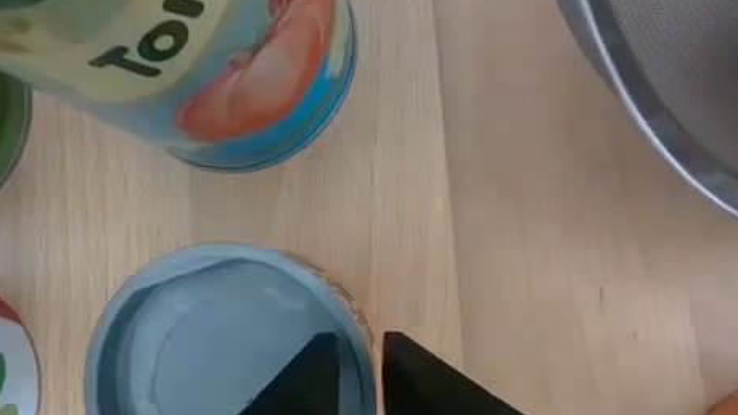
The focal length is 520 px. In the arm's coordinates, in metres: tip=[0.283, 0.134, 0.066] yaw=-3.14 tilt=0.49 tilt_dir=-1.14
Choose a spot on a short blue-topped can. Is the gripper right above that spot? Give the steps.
Short blue-topped can: pixel (221, 373)
Going straight down, the gripper lands at: (360, 349)
Gap right in the picture: about -0.035 m
Gap up in the picture: about -0.007 m
Picture right, in the arm's axes = (cos(yaw), sin(yaw)) = (cos(-3.14), sin(-3.14)) = (-1.000, -0.002)
Picture up, in the arm's axes = (-sin(yaw), cos(yaw)) = (0.002, -1.000)
Move = gap right * picture right + gap up * picture up = -0.035 * (-1.000, -0.002) + (-0.007) * (0.002, -1.000) = (0.035, 0.007) m
Goal = tip + move = (0.283, 0.134) + (0.035, 0.007) = (0.318, 0.141) m
Distance to move = sqrt(0.035^2 + 0.007^2) = 0.036 m
Lined up (within 0.02 m)? 0.036 >= 0.02, so no
